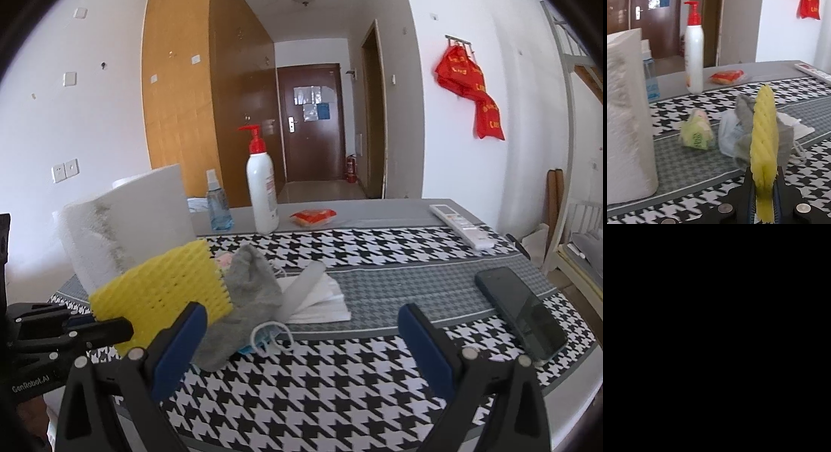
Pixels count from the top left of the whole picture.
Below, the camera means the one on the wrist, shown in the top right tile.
In the depth comparison of the point at (830, 68) and the small green tissue pack @ (695, 135), the closer one is the small green tissue pack @ (695, 135).
In the depth comparison of the point at (680, 153) and the point at (635, 104), the closer one is the point at (635, 104).
In the depth comparison of the point at (655, 215) and the point at (664, 51), the closer one is the point at (655, 215).
In the depth comparison of the point at (770, 177) and the point at (751, 56), the closer one is the point at (770, 177).
As the crow flies, the point at (635, 104) to the small green tissue pack @ (695, 135) is 10 centimetres.
Taking depth into account, the point at (770, 177) and the point at (655, 215) are 14 centimetres apart.
